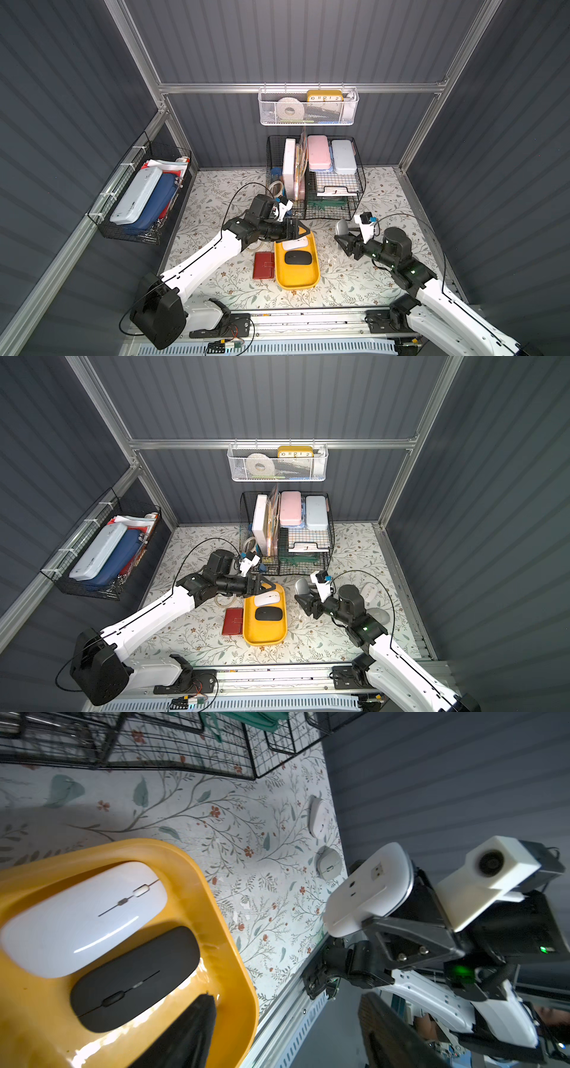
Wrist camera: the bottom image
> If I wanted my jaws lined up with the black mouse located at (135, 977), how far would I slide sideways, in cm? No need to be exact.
Left by 14cm.
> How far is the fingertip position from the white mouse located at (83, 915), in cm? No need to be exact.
18cm.
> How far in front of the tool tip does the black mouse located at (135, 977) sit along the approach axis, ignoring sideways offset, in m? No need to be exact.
0.07m.
